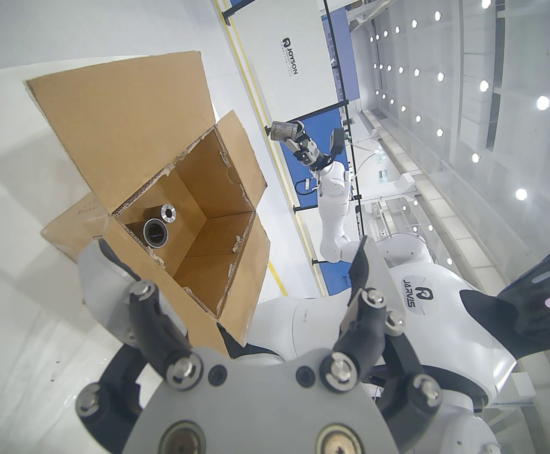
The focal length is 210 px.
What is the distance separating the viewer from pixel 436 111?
4718mm

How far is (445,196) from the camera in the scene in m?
5.143

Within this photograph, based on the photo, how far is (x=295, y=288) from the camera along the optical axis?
330.4 cm

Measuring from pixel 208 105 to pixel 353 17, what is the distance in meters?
6.762

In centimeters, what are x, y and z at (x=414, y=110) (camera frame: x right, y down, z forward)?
(422.1, -336.1, 548.0)

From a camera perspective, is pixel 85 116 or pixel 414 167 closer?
pixel 85 116

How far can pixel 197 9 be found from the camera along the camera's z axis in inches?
70.79

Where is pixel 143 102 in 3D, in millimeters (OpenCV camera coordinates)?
(-134, -143, 222)

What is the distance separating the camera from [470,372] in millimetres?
320

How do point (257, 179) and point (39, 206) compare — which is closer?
point (39, 206)

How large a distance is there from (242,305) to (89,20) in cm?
153.3

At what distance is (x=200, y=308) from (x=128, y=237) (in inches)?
5.90

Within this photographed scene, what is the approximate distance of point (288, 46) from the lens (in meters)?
2.257

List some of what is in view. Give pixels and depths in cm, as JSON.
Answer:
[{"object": "dark cylinder", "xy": [155, 232], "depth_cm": 36.0}]

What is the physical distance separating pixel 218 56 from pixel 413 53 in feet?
18.565

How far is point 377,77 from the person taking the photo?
5971mm

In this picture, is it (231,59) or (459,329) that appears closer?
(459,329)

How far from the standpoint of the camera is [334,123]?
263.5 centimetres
